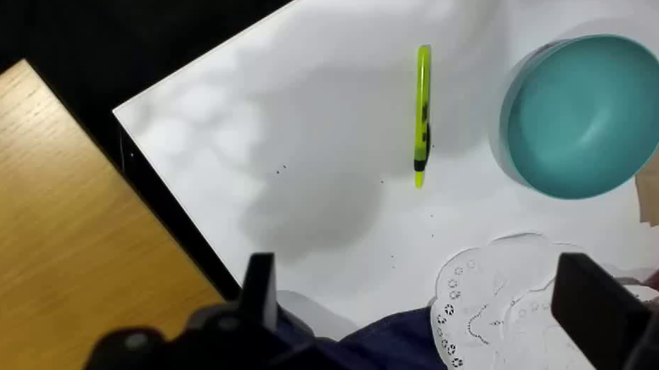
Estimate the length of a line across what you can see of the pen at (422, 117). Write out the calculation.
Physical span ≈ 15.5 cm
Opposite edges: (420, 187), (426, 45)
Span in pixels = sqrt((426 - 420)^2 + (187 - 45)^2) = 142 px
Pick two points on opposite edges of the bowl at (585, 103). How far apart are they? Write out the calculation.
Physical span ≈ 16.7 cm
Opposite edges: (585, 37), (585, 197)
Span in pixels = 197 - 37 = 160 px
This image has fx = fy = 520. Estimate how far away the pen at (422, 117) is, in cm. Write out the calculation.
Distance from the camera = focal length * physical span / span in pixels = 520 * 15.5 / 142 = 56.8 cm
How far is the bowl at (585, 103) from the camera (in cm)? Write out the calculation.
Distance from the camera = focal length * physical span / span in pixels = 520 * 16.7 / 160 = 54.3 cm
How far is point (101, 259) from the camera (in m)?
0.603
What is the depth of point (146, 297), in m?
0.626
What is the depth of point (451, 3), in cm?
53.3
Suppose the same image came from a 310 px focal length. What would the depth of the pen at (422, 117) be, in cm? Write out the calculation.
Distance from the camera = focal length * physical span / span in pixels = 310 * 15.5 / 142 = 33.8 cm
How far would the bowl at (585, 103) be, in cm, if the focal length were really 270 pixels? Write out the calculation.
Distance from the camera = focal length * physical span / span in pixels = 270 * 16.7 / 160 = 28.2 cm
